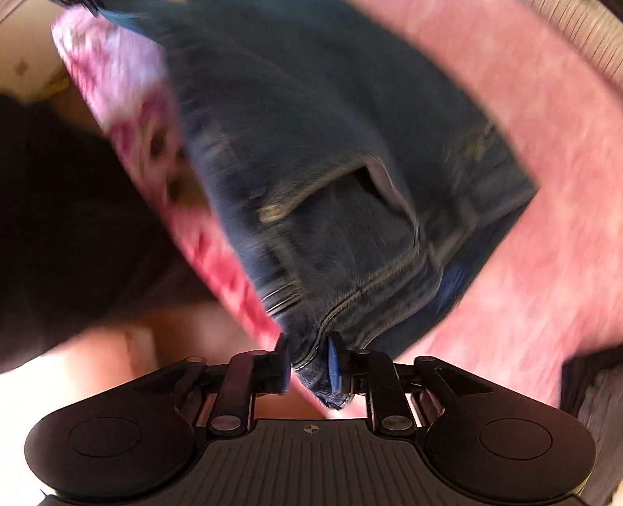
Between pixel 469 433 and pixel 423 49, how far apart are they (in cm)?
43.4

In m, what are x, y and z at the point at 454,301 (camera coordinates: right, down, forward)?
(0.147, 0.035, 0.281)

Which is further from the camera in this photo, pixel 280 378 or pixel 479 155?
pixel 479 155

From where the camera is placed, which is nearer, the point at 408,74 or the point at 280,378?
the point at 280,378

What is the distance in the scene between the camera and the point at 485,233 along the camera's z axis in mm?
279

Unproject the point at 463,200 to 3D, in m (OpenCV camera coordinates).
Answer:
(0.161, -0.075, 0.280)

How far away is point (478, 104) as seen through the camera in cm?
28.6

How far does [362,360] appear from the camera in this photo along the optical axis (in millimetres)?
97

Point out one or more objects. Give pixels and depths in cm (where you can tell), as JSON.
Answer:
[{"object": "blanket", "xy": [525, 136], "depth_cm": 27.9}, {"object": "jeans", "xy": [331, 155]}, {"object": "pale striped cover", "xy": [584, 35]}]

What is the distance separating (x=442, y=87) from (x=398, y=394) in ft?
1.208

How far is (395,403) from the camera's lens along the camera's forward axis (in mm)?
65

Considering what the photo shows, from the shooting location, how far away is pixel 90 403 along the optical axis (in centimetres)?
5.1

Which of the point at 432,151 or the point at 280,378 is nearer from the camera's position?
the point at 280,378

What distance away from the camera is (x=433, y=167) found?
278 millimetres

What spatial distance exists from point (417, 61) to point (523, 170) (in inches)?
7.66

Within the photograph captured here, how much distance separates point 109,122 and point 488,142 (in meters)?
0.513

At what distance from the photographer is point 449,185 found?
0.912 feet

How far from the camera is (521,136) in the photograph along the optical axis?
0.916ft
